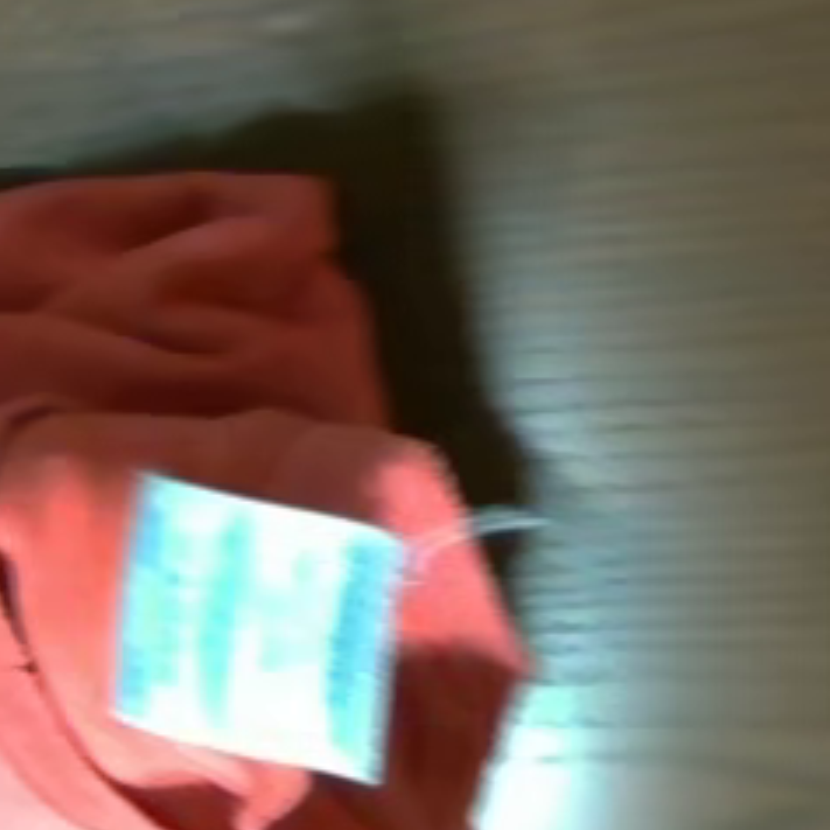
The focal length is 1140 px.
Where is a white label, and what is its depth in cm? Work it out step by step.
Location: (257, 583)
Edges: (125, 599), (385, 655)
Span in the image = √((385 - 125)² + (655 - 599)²) = 266 px
Physical span ≈ 3.4 cm
Depth = focal length × physical span / span in the image = 1140 × 3.4 / 266 = 14.6 cm
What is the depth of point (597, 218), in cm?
18.6
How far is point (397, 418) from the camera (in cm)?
20.4
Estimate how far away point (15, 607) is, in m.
0.152
